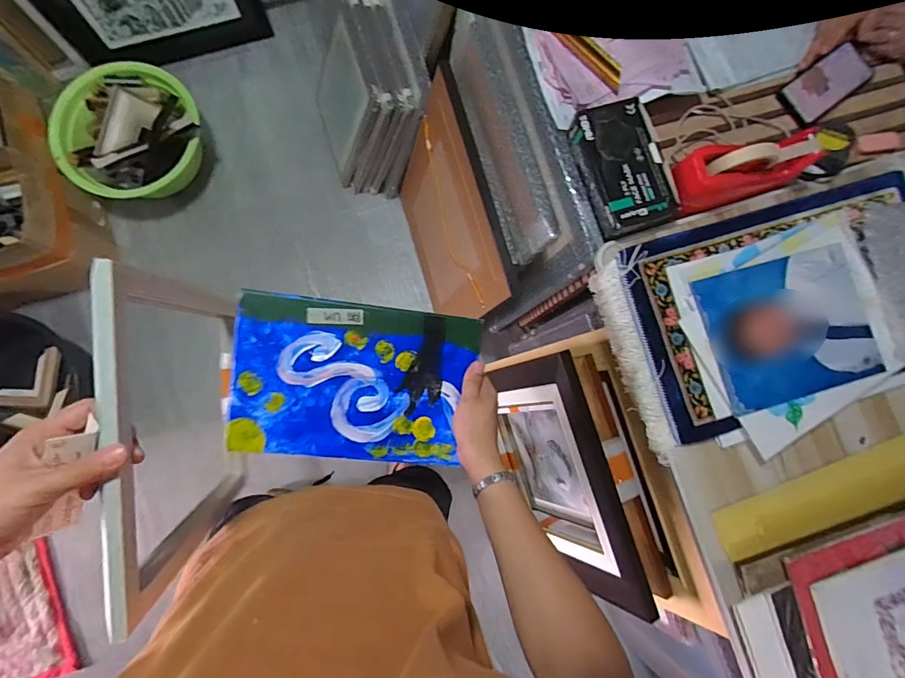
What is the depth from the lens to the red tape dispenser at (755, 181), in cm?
64.4
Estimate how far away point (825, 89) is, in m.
0.72
